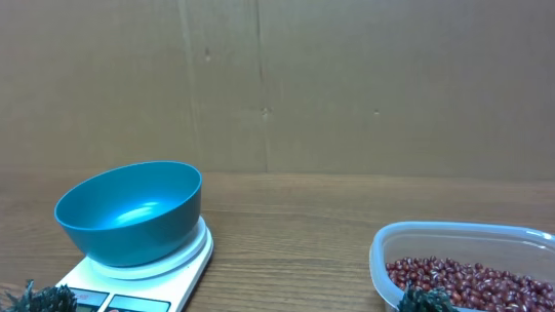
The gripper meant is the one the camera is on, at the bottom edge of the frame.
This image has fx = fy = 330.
Ignoring left-right and up-down, how far ahead of the fingers along the gripper's pointing direction is the scale at 132,299? Tell me briefly. -> 0.187 meters.
In a straight line, how far is the deep bright-blue round bowl at 128,213 from the fingertips? Tell me briefly. -> Something like 0.389 meters.
Does the scale at 132,299 appear on the right-hand side relative to the gripper? Answer yes or no. -> No
